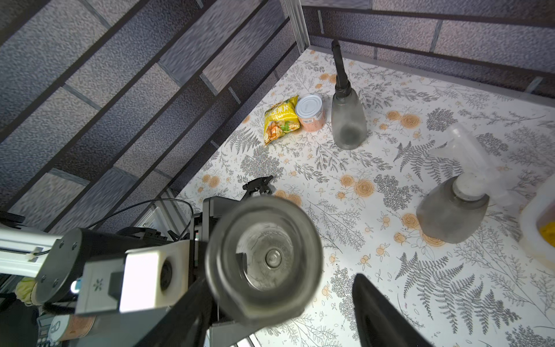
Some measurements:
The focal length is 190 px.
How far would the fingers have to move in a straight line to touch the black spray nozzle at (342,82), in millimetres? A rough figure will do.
364 mm

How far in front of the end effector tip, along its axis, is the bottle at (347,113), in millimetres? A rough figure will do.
359 mm

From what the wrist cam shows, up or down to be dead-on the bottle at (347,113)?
Up

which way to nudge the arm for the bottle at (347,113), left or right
Right

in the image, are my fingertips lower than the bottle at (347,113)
Yes

